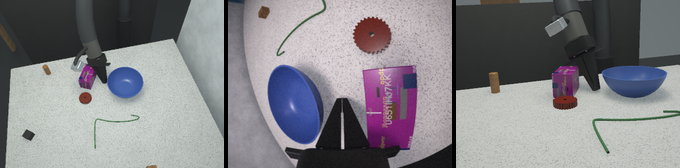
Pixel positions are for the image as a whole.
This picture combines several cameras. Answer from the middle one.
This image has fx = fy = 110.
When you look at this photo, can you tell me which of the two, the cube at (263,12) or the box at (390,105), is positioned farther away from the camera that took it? The cube, it's more distant.
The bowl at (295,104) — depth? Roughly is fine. It's about 22 centimeters away.
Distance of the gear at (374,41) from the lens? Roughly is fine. Maybe 13 centimeters.
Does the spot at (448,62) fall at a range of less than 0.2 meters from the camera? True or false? True.
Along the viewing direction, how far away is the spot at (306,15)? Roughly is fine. Looks like 18 centimeters.
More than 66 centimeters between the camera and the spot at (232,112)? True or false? False.
